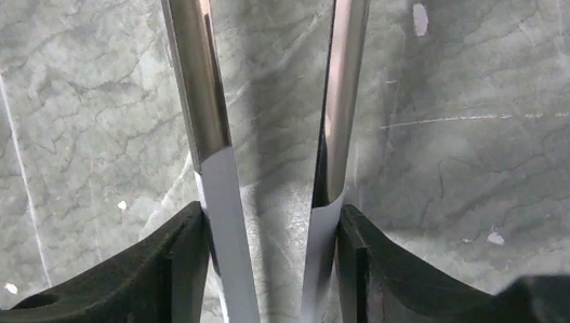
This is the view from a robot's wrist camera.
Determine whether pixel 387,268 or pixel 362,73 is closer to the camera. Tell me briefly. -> Pixel 387,268 sits closer.
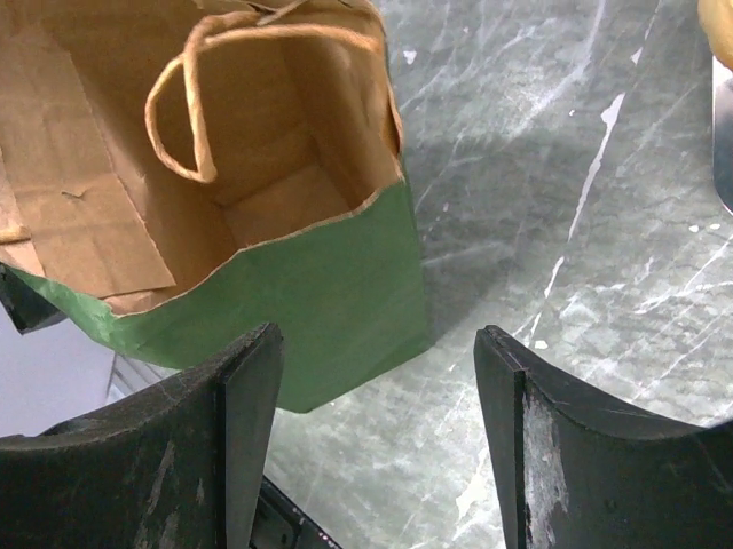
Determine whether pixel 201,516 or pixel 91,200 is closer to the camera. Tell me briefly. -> Pixel 201,516 sits closer.
